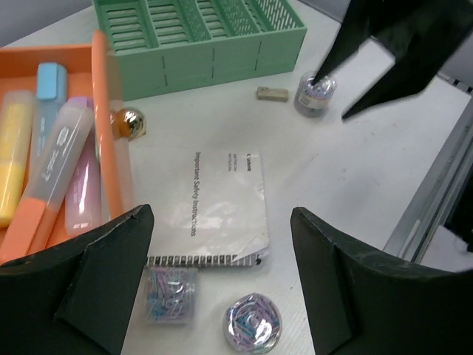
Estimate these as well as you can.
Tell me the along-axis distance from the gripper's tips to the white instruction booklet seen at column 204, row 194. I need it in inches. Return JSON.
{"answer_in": 6.3}
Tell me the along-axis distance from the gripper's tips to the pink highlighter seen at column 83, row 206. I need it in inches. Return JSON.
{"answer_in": 1.1}
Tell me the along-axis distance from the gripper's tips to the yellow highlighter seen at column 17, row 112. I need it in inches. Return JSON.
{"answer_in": 3.9}
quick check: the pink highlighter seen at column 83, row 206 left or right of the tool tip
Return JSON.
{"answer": "left"}
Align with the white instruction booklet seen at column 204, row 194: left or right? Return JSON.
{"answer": "left"}
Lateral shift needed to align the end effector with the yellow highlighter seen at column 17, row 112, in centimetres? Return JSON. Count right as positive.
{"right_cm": -16.1}
